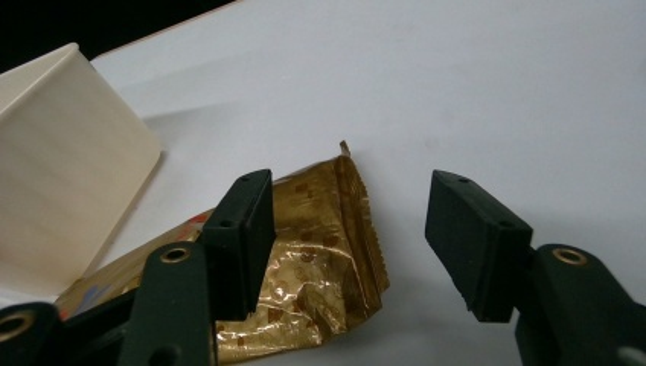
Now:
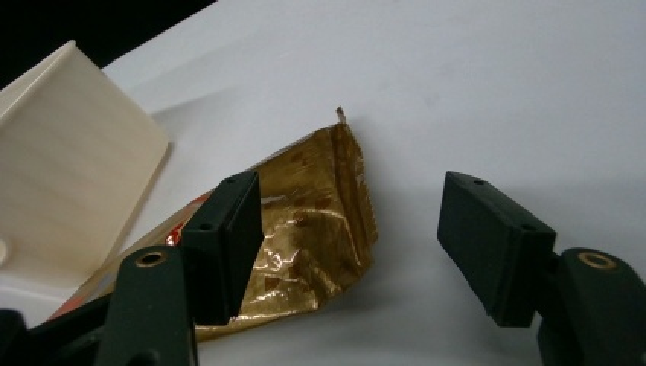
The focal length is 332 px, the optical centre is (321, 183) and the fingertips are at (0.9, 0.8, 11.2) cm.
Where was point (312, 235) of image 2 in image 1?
[318, 271]
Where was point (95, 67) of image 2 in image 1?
[94, 71]
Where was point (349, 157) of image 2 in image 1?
[353, 194]
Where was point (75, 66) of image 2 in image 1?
[76, 69]
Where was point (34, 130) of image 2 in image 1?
[29, 131]
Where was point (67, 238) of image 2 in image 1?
[50, 245]
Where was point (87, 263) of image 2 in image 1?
[67, 272]
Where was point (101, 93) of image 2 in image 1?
[99, 99]
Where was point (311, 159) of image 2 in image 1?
[317, 192]
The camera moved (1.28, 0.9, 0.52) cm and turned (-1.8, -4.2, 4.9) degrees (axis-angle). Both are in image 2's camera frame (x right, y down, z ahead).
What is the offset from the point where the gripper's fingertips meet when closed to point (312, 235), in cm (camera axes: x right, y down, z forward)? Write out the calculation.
Same point in image 1: (318, 271)
Lens distortion: small
Corrected for the turn = (318, 271) rotated by (1.8, 4.2, -4.9) degrees = (349, 259)
Disparity in x = 349 − 312 = 37 px
Pixels from centre = 349 − 321 = 28 px
Depth = (focal length × move right − pixels from centre × move ahead) ÷ disparity = (332 × 1.28 − 28 × 0.52) ÷ 37 = (424.96 − 14.56) ÷ 37 = 410.4 ÷ 37 = 11.1 cm
Right of the camera = (x − centre x) × depth ÷ focal length = (312 − 321) × 11.1 ÷ 332 = -0.3 cm
Down from the camera = (y − centre y) × depth ÷ focal length = (235 − 183) × 11.1 ÷ 332 = 1.7 cm
From the fingertips = (right, down, depth) − fingertips = (-0.3, 1.7, 11.1) − (0.9, 0.8, 11.2) = (-1.2, 0.9, -0.1) cm
If I closed now, would that point be between the fingertips? yes
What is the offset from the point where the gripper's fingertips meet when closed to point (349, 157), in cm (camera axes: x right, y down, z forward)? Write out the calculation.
Same point in image 1: (353, 194)
Lens distortion: small
Corrected for the turn = (353, 194) rotated by (1.8, 4.2, -4.9) degrees = (378, 180)
Disparity in x = 378 − 349 = 29 px
Pixels from centre = 378 − 321 = 57 px
Depth = (focal length × move right − pixels from centre × move ahead) ÷ disparity = (332 × 1.28 − 57 × 0.52) ÷ 29 = (424.96 − 29.64) ÷ 29 = 395.32 ÷ 29 = 13.6 cm
Right of the camera = (x − centre x) × depth ÷ focal length = (349 − 321) × 13.6 ÷ 332 = 1.1 cm
Down from the camera = (y − centre y) × depth ÷ focal length = (157 − 183) × 13.6 ÷ 332 = -1.1 cm
From the fingertips = (right, down, depth) − fingertips = (1.1, -1.1, 13.6) − (0.9, 0.8, 11.2) = (0.2, -1.9, 2.4) cm
If I closed now, would that point be between the fingertips? no
